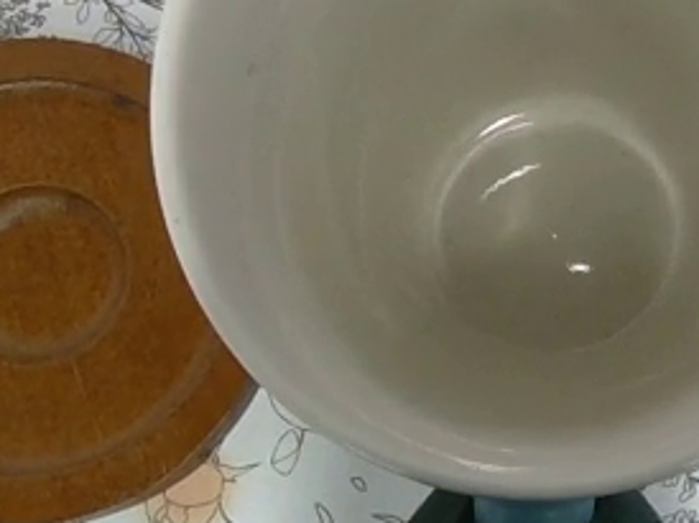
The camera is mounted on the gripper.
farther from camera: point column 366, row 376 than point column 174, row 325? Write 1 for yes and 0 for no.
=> 0
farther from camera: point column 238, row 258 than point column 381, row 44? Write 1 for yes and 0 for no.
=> 0
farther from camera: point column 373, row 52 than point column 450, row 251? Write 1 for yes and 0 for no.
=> 0
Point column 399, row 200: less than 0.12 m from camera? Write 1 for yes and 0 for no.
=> 0
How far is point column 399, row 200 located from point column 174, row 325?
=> roughly 0.090 m
